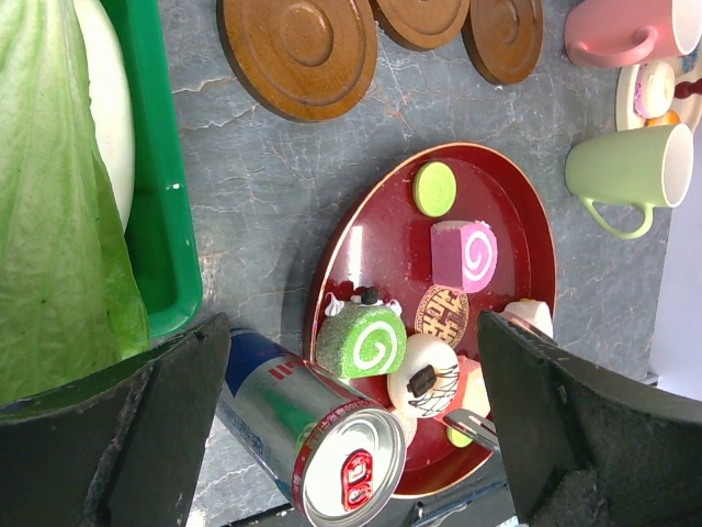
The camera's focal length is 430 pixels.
Along the gripper's pointing direction, the green mug lies ahead of the fingertips by 26 centimeters.
The gripper's remaining advance to be level with the red plate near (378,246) is 14 centimeters.
The lateral correction needed for the green mug is to the right.
The red plate is positioned to the gripper's right.
